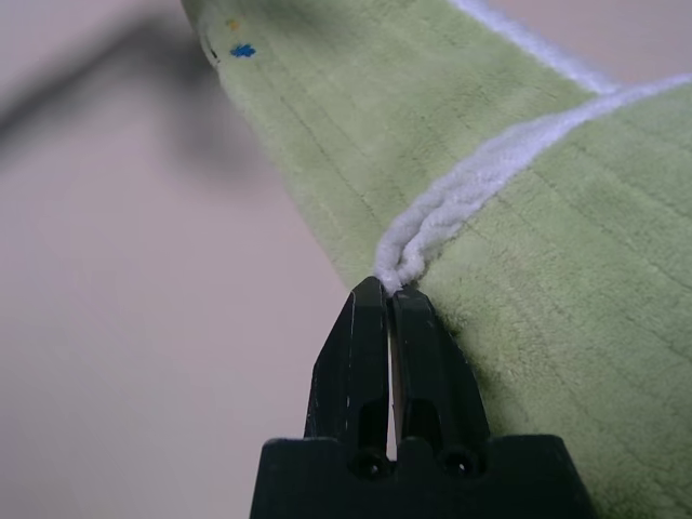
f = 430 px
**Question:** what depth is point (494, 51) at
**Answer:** 16.8 cm

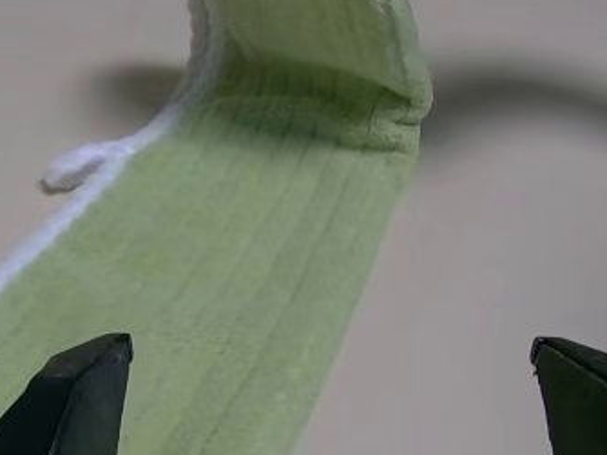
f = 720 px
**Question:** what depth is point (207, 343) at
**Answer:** 23.2 cm

